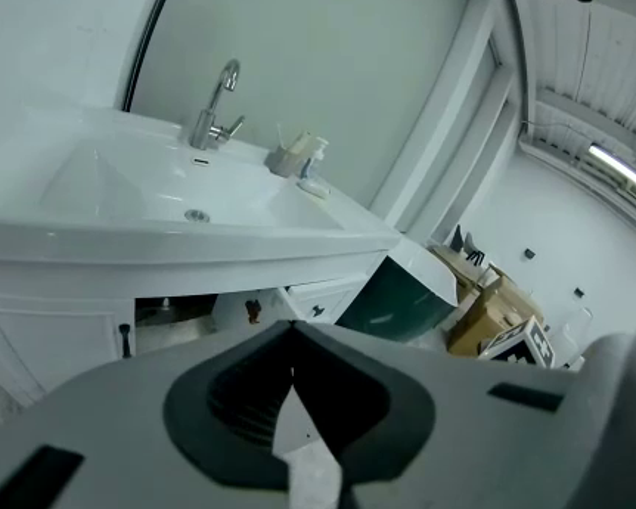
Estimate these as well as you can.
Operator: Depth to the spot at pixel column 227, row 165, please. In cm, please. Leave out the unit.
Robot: 58.1
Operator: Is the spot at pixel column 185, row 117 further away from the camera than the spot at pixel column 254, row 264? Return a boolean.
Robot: true
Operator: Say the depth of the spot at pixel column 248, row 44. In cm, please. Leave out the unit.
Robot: 54.2
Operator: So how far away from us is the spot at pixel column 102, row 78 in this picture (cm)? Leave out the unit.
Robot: 29.1
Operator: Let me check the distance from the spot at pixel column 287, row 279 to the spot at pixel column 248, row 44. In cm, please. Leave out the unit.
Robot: 80.2
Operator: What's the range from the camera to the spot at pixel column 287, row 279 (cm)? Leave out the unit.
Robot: 45.0
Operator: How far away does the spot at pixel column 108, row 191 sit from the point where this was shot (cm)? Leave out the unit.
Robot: 35.1
